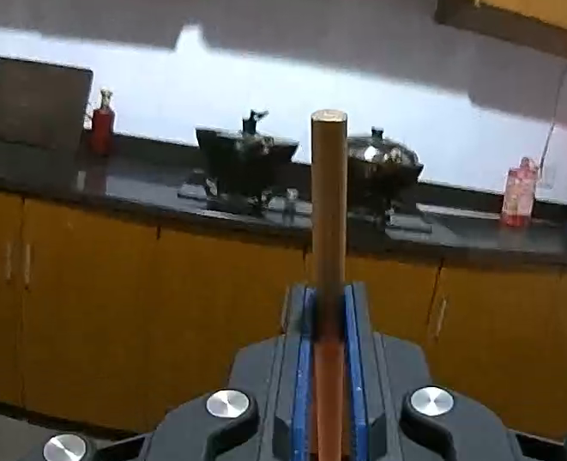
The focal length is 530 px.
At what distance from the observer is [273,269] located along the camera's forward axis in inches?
54.13

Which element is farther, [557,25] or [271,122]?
[271,122]

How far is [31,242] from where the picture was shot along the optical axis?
1.307 meters

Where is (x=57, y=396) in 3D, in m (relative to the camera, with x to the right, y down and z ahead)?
(-0.672, 0.503, 1.420)

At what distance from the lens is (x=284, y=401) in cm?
8.3

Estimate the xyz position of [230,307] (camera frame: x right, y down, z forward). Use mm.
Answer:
(-141, 205, 1388)

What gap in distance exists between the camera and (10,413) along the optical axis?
145.2cm

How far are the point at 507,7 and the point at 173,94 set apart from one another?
3.869 ft

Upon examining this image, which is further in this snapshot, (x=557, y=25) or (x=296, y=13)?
(x=296, y=13)

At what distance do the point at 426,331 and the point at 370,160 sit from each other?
0.529 metres

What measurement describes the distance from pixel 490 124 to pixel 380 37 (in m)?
0.551

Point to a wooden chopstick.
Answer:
[328, 209]

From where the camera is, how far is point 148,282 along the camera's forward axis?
4.448 feet

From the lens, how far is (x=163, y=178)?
1.621 m

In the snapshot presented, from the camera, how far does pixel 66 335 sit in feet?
4.511

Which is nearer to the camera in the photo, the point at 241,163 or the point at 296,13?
the point at 241,163

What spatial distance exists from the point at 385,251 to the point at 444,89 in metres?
0.827

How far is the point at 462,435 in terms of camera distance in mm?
71
